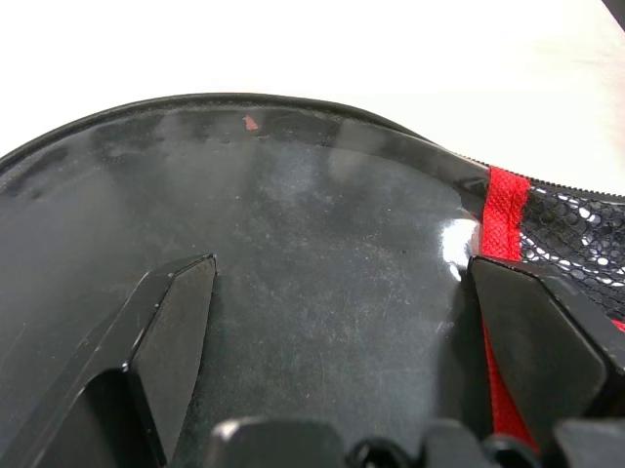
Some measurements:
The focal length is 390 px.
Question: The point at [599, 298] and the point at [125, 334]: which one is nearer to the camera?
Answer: the point at [125, 334]

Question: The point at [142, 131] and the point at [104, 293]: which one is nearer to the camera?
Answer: the point at [104, 293]

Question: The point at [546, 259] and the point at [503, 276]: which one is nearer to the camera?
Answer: the point at [503, 276]

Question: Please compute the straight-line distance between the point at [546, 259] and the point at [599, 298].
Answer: 0.6 inches

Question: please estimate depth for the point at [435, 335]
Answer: 3.8 inches

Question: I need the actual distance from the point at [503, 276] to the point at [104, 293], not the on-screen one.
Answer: 3.9 inches

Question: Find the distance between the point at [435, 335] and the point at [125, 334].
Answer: 2.8 inches

